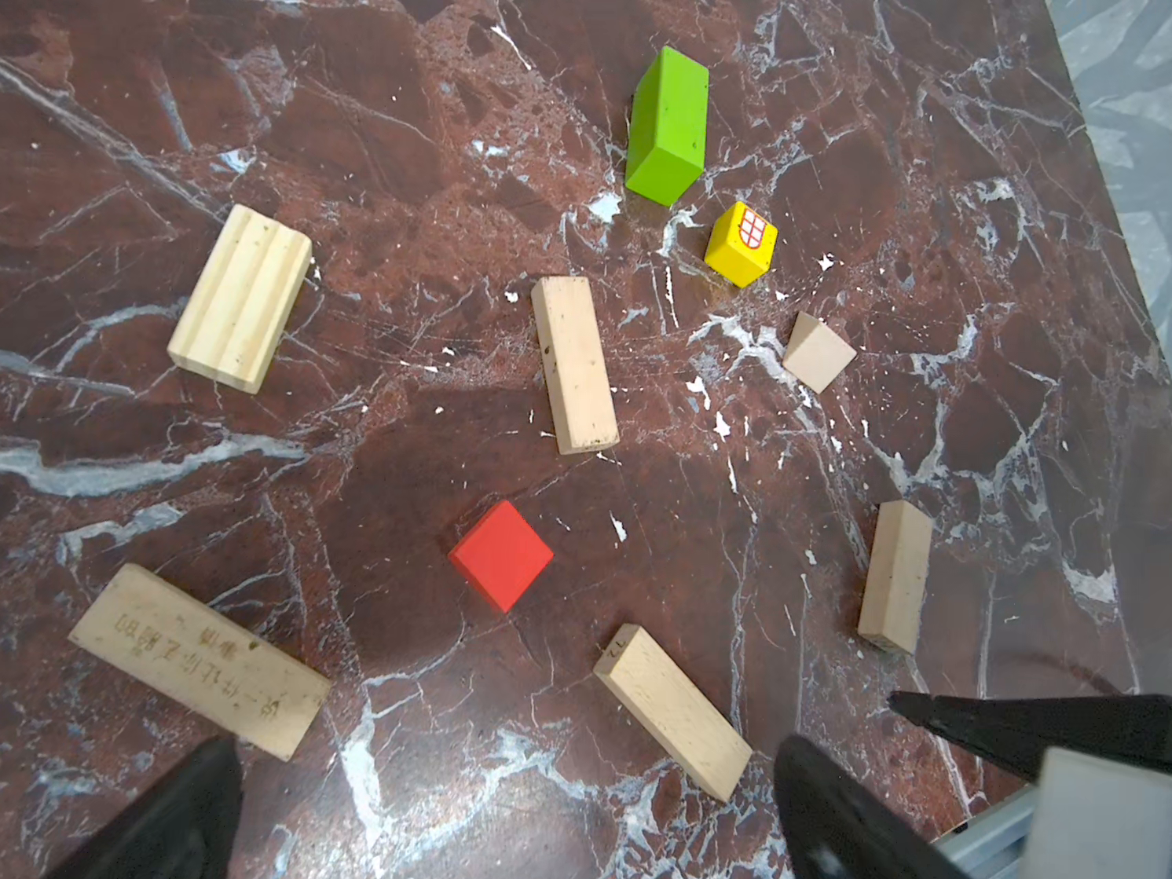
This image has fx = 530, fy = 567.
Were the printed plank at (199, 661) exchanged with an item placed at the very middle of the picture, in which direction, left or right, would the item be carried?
left
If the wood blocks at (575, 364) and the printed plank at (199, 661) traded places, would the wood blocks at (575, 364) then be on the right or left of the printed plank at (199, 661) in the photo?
left
